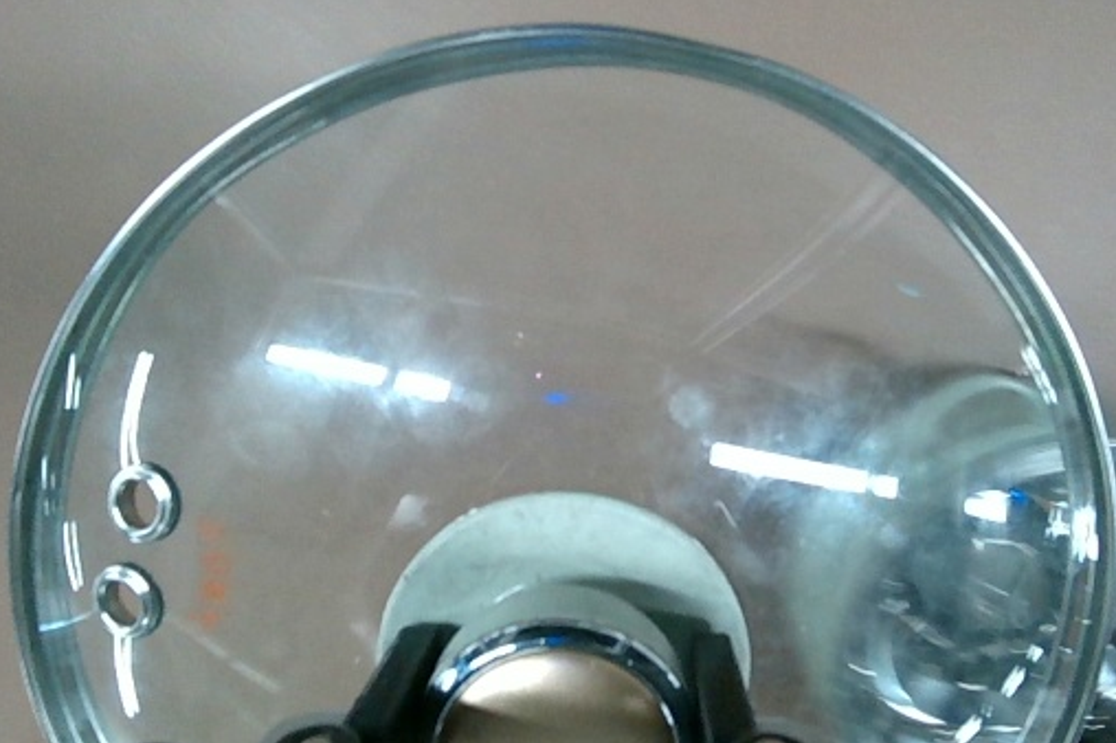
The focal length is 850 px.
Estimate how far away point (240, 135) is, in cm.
17.3
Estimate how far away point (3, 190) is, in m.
0.510
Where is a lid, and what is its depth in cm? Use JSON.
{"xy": [490, 372], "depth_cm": 22.9}
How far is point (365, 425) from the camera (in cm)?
21.0
